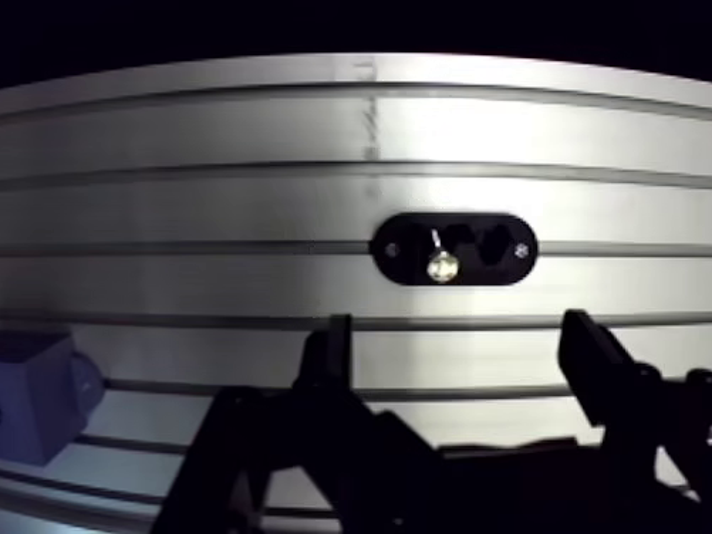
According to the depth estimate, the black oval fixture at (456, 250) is 322 millimeters from the camera.
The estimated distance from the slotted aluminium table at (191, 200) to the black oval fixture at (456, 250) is 172 millimeters.
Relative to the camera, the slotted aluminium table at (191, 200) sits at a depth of 344 millimeters.
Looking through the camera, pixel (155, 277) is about 353 millimeters away.
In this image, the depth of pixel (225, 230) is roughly 346 millimeters.
